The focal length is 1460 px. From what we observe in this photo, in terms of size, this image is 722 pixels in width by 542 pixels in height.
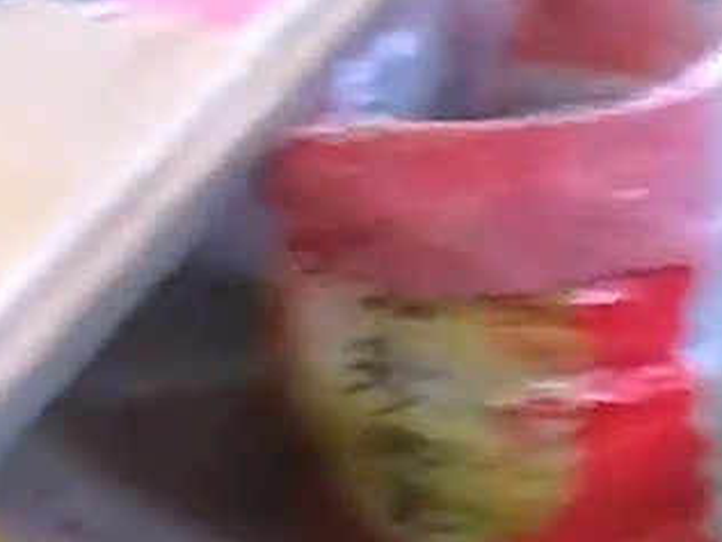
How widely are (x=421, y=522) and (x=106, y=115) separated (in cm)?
39.0

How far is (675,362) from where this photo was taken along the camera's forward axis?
81.7 centimetres

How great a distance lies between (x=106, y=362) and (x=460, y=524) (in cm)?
28.9

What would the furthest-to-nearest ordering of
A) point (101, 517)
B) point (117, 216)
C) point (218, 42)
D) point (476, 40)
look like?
1. point (101, 517)
2. point (476, 40)
3. point (218, 42)
4. point (117, 216)

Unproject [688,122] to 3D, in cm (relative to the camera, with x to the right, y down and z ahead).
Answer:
(16.7, -7.6, 73.3)

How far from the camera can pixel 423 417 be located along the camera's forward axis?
0.802 meters

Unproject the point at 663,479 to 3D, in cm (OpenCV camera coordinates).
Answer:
(17.6, 12.1, 83.6)

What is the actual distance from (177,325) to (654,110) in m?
0.452

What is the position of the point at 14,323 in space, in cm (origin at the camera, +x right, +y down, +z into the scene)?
(-12.0, 1.8, 52.3)

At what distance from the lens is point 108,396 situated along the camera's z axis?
1.047 metres

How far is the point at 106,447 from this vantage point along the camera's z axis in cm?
103.7

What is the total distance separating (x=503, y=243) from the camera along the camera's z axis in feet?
2.462

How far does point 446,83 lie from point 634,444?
0.263 m

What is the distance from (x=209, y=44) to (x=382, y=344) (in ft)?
0.785

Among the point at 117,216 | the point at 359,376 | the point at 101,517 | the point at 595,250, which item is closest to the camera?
the point at 117,216

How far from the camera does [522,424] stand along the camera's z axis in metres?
0.814

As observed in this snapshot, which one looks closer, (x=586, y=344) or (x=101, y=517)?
(x=586, y=344)

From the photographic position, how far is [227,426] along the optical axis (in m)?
1.058

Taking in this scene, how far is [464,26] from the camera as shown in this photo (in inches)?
35.97

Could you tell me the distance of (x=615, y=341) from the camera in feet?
2.637

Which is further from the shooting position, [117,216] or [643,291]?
[643,291]

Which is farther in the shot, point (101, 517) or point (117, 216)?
point (101, 517)

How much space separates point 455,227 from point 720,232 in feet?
0.526
